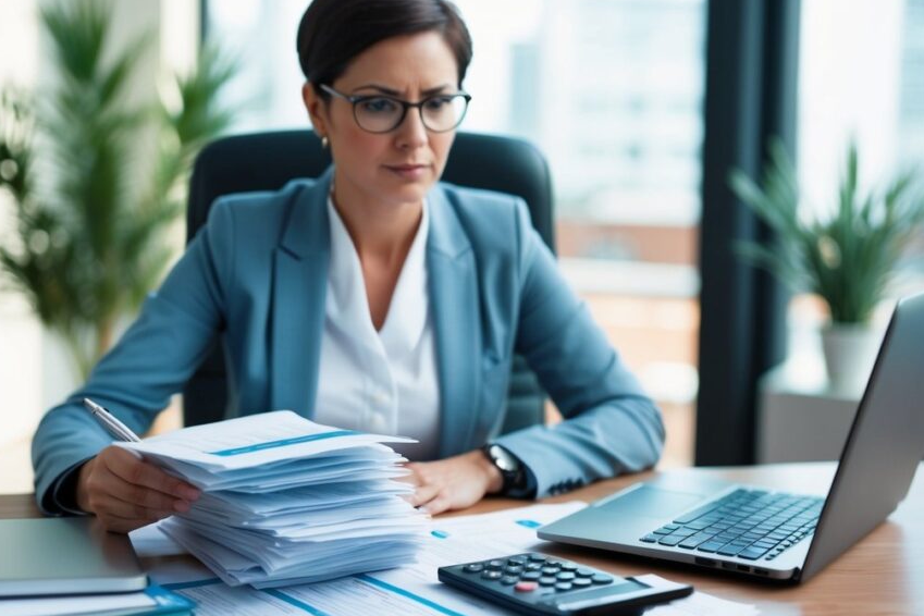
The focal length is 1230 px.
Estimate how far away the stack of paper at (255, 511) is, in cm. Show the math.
Opposite edges: (163, 528), (409, 484)
True size ≈ 20.8 cm
Size in the image = √((409 - 163)² + (528 - 484)²) = 250 px
Distance from the camera = focal length × true size / size in the image = 1230 × 20.8 / 250 = 102.3 cm
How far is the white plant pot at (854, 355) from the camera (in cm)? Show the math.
Opposite edges: (850, 324), (850, 396)
True size ≈ 18.0 cm
Size in the image = 396 - 324 = 72 px
Distance from the camera = focal length × true size / size in the image = 1230 × 18.0 / 72 = 307.5 cm
